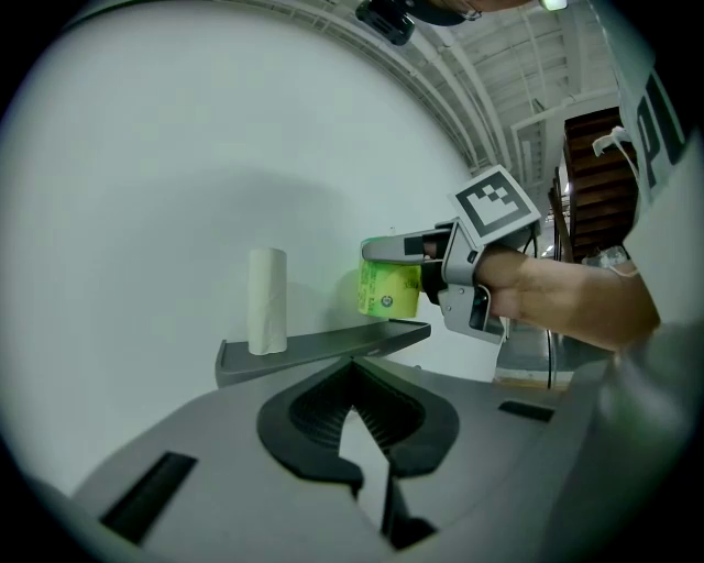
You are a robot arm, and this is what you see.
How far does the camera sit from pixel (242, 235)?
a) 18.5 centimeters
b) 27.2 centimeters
a) 18.5 centimeters
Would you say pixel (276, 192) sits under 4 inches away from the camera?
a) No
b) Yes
a) No
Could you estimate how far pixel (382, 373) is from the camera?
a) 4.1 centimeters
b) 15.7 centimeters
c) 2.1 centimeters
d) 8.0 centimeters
d) 8.0 centimeters
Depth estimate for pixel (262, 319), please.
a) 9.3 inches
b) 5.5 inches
b) 5.5 inches
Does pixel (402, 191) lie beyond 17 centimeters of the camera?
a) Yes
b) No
a) Yes
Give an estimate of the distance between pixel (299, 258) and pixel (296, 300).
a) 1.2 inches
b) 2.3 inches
b) 2.3 inches
